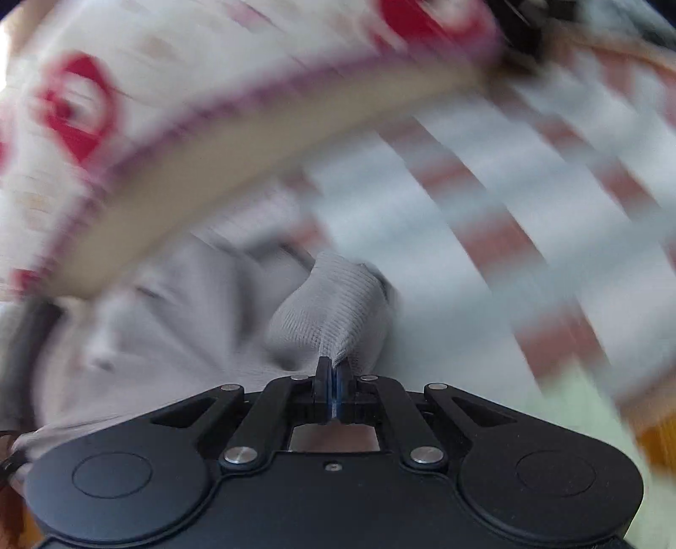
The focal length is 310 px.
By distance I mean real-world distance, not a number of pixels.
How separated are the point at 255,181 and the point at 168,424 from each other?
0.545 m

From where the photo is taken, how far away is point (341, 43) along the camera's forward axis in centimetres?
36.4

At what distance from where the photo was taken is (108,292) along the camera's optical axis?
0.678 meters

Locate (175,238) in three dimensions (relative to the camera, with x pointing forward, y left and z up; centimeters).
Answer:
(60.7, 32.7, 12.0)

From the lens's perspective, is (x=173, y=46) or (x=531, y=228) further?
(x=173, y=46)

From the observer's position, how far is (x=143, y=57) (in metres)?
0.329

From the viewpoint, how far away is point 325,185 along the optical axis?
472 millimetres

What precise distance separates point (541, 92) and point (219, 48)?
55.3cm

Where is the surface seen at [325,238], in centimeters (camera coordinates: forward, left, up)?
(39.4, 0.5, 7.1)

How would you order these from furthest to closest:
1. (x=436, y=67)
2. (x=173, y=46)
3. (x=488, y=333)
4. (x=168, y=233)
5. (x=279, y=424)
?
1. (x=168, y=233)
2. (x=436, y=67)
3. (x=173, y=46)
4. (x=488, y=333)
5. (x=279, y=424)

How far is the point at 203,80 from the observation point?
1.258 ft

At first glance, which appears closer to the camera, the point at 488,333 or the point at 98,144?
the point at 488,333

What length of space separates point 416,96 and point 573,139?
279mm

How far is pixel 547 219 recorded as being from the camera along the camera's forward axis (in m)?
0.259

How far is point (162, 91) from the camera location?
1.251 feet

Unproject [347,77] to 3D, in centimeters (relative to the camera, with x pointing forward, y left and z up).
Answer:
(40.5, -2.9, 33.7)

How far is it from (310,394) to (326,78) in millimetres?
467

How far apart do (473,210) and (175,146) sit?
1.579 feet

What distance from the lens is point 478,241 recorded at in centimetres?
28.5

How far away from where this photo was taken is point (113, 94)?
0.357 metres

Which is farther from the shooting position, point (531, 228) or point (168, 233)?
point (168, 233)

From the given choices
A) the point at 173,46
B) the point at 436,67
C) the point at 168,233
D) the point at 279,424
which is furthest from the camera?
the point at 168,233

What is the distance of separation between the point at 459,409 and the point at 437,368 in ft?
0.565
